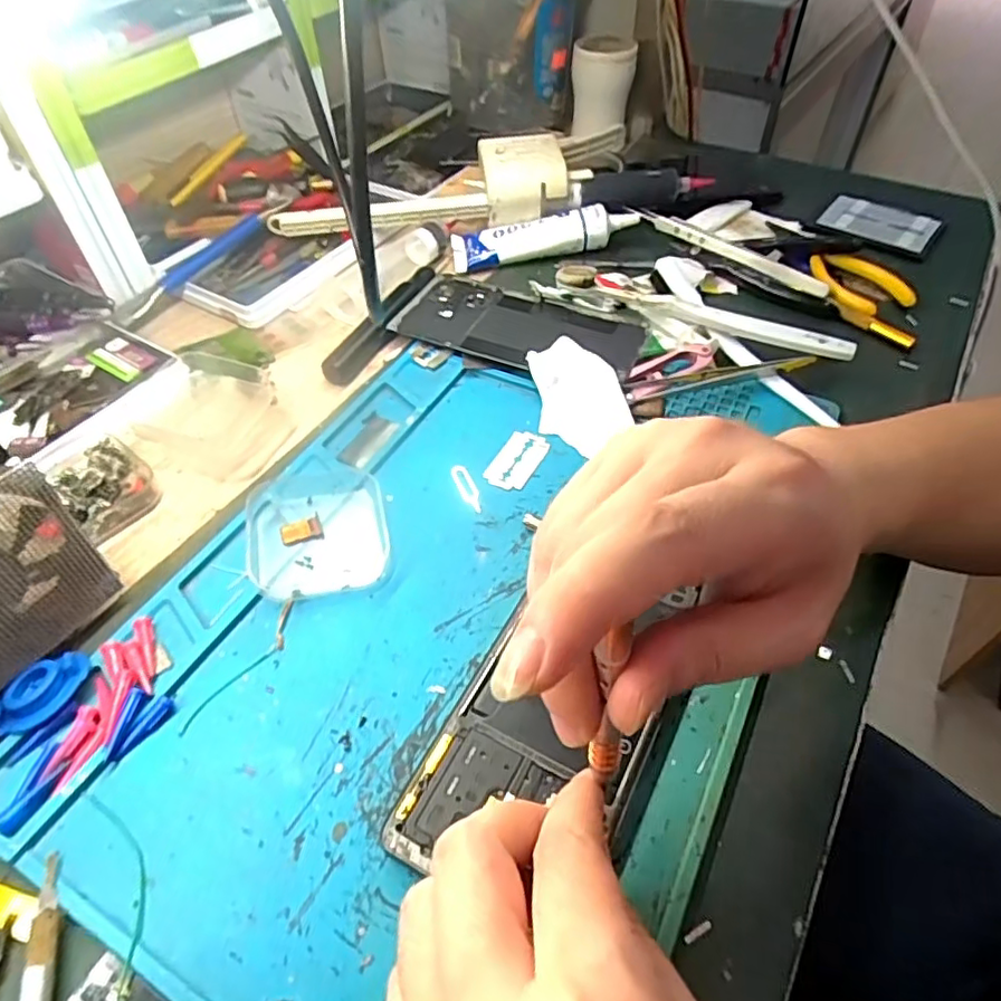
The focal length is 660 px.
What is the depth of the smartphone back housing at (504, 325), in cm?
41.6
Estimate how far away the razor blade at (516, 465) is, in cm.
35.0
